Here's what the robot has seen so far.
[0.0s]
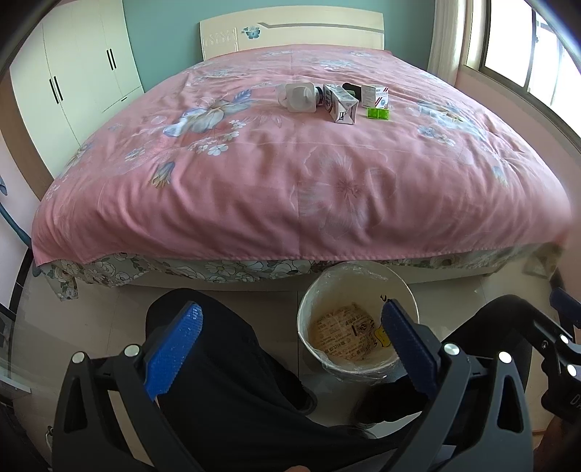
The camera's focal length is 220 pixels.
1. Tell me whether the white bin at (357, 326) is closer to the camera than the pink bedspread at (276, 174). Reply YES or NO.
NO
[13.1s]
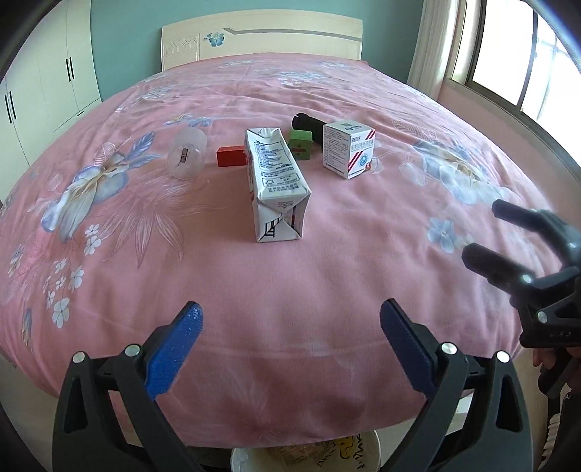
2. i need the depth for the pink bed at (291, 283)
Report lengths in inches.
6.0 inches
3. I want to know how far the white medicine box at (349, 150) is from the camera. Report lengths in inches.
8.5 inches
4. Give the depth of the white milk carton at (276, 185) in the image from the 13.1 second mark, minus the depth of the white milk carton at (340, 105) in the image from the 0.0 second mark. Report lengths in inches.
-6.6 inches
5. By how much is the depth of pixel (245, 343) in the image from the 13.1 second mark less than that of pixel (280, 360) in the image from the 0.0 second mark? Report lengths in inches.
19.9 inches
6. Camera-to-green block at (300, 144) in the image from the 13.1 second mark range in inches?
10.3 inches
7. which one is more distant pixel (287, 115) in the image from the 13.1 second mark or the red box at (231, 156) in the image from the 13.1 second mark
Pixel (287, 115) in the image from the 13.1 second mark
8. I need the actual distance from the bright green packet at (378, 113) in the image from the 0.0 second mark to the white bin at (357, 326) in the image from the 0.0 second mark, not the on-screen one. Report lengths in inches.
23.6 inches
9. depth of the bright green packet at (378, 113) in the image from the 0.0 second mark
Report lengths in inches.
14.3 inches
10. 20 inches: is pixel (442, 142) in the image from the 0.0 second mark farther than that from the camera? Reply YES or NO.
NO
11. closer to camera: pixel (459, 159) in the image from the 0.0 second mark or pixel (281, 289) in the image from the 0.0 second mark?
Pixel (459, 159) in the image from the 0.0 second mark
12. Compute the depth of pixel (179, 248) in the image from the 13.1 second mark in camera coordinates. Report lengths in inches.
6.5 inches
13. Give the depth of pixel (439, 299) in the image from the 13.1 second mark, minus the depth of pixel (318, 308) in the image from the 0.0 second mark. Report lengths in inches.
-16.5 inches
